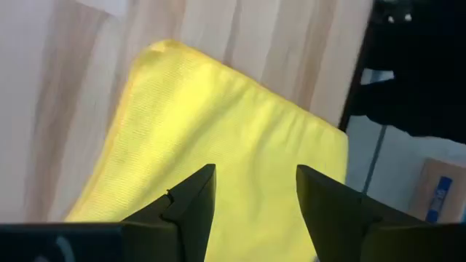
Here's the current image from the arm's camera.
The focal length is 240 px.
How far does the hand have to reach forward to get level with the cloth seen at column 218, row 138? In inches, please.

Approximately 4.6 in.

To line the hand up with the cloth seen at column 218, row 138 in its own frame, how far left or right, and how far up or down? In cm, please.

It's 2.7 cm to the left and 2.8 cm down.

